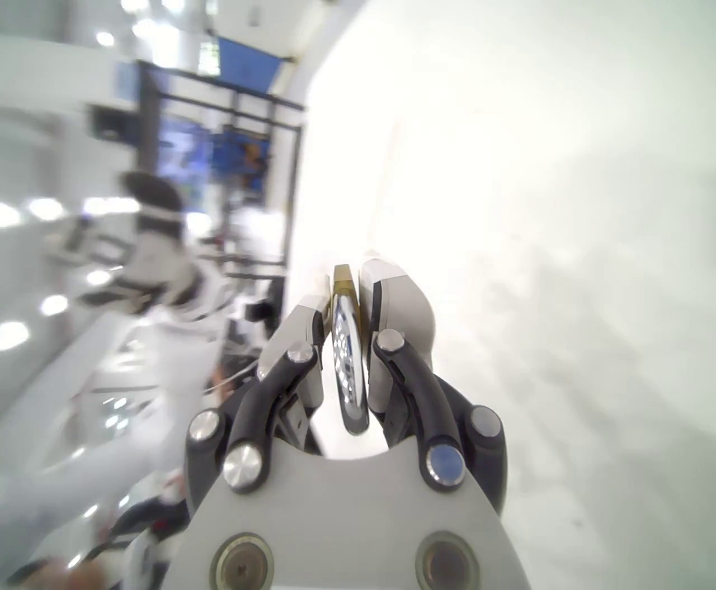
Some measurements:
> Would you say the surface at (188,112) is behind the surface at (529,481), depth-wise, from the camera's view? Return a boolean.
True
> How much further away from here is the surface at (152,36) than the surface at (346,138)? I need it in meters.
Relative to the camera, the surface at (152,36) is deeper than the surface at (346,138) by 2.91 m.
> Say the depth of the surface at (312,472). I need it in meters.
The surface at (312,472) appears at a camera distance of 0.06 m.
